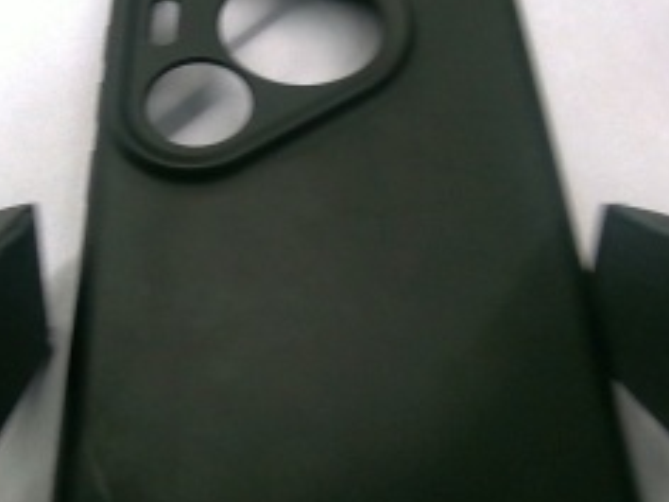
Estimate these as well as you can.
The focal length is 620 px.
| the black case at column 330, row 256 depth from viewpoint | 9.3 centimeters |
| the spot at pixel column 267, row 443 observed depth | 8.2 centimeters |
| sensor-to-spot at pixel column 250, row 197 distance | 9.5 centimeters |
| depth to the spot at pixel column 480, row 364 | 9.0 centimeters |
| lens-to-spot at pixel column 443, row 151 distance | 10.2 centimeters |
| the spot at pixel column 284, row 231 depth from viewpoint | 9.4 centimeters |
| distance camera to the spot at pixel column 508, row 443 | 8.6 centimeters |
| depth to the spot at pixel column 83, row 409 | 8.1 centimeters |
